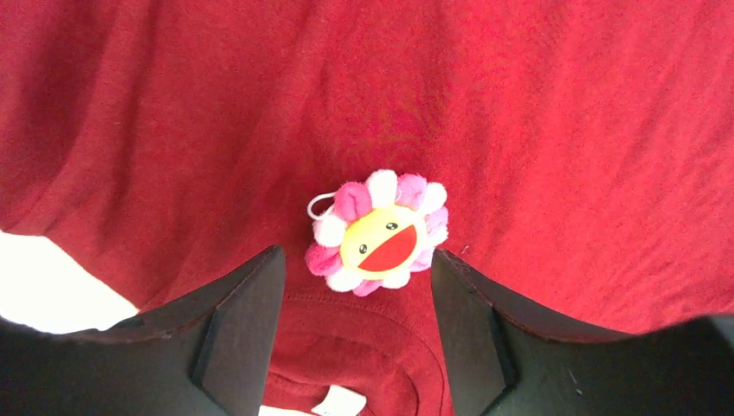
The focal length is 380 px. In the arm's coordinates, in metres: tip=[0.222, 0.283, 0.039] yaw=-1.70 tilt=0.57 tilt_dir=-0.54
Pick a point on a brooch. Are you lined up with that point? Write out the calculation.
Brooch: at (378, 232)
Spot straight below the gripper: (349, 240)
Gap right in the image ~ 0.013 m
Gap up in the image ~ 0.003 m
Image right, in the arm's axes = (cos(yaw), sin(yaw)) = (cos(-1.70), sin(-1.70)) = (-0.129, -0.992)
Image up, in the arm's axes = (-sin(yaw), cos(yaw)) = (0.992, -0.129)
Move = gap right * image right + gap up * image up = 0.013 * (-0.129, -0.992) + 0.003 * (0.992, -0.129) = (0.001, -0.013) m
New position = tip + move = (0.222, 0.283) + (0.001, -0.013) = (0.223, 0.270) m
Length of the move = sqrt(0.001**2 + (-0.013)**2) = 0.013 m
Lined up (within 0.02 m)? 0.013 < 0.02, so yes
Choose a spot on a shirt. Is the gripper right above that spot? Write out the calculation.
Shirt: at (537, 130)
Spot straight below the gripper: (349, 240)
Gap right in the image ~ 0.099 m
Gap up in the image ~ 0.041 m
Image right, in the arm's axes = (cos(yaw), sin(yaw)) = (cos(-1.70), sin(-1.70)) = (-0.129, -0.992)
Image up, in the arm's axes = (-sin(yaw), cos(yaw)) = (0.992, -0.129)
Move = gap right * image right + gap up * image up = 0.099 * (-0.129, -0.992) + 0.041 * (0.992, -0.129) = (0.028, -0.103) m
New position = tip + move = (0.222, 0.283) + (0.028, -0.103) = (0.250, 0.180) m
Length of the move = sqrt(0.028**2 + (-0.103)**2) = 0.107 m
Lined up (within 0.02 m)? 0.107 >= 0.02, so no
